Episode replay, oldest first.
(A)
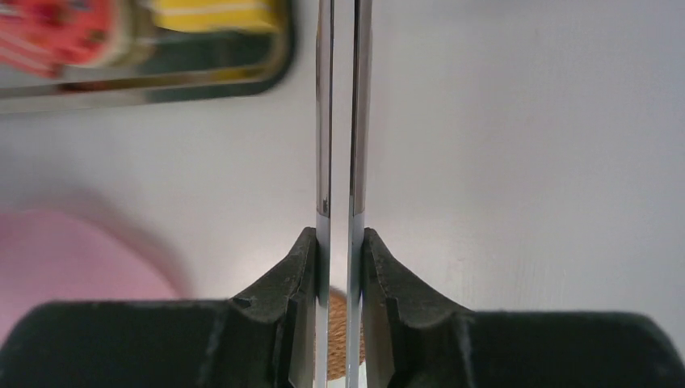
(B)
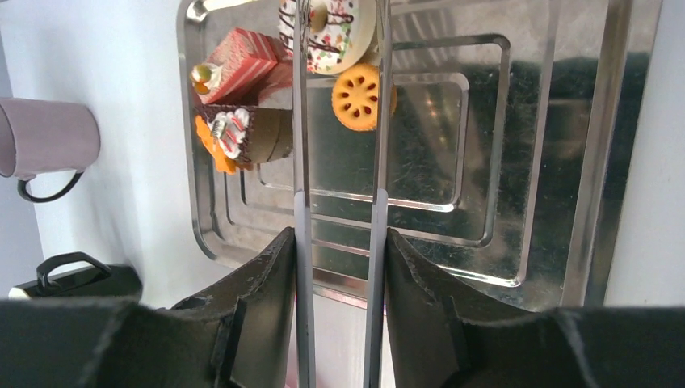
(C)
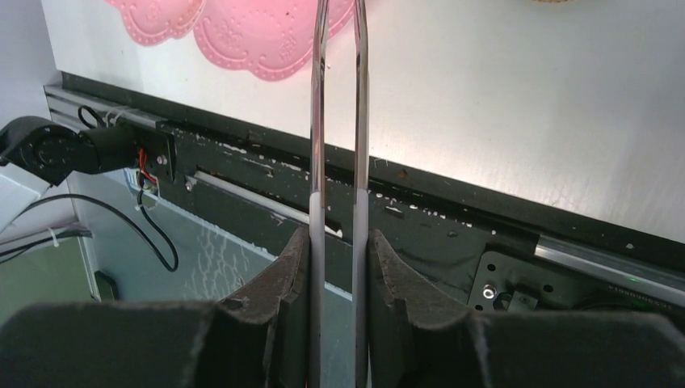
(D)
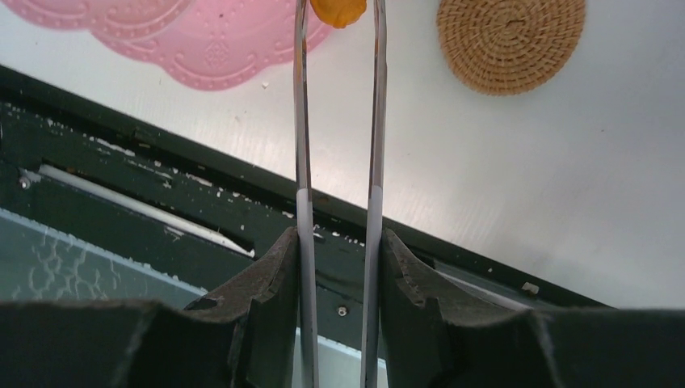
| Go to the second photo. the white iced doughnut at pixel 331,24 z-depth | 22.0 centimeters |
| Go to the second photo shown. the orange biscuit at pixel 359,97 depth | 24.3 centimeters |
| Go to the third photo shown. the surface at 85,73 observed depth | 55.9 centimeters |
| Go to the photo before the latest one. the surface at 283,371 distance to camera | 6.7 centimeters |
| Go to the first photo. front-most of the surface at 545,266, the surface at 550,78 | the surface at 550,78 |
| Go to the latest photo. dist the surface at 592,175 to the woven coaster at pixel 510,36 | 12.9 centimeters |
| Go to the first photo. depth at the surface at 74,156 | 28.7 centimeters |
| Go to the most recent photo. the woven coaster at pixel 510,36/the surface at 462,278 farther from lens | the surface at 462,278 |
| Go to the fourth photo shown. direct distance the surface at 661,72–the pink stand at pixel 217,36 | 33.1 centimeters |
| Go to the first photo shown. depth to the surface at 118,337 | 3.2 centimeters |
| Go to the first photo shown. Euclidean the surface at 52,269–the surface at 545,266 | 42.9 centimeters |
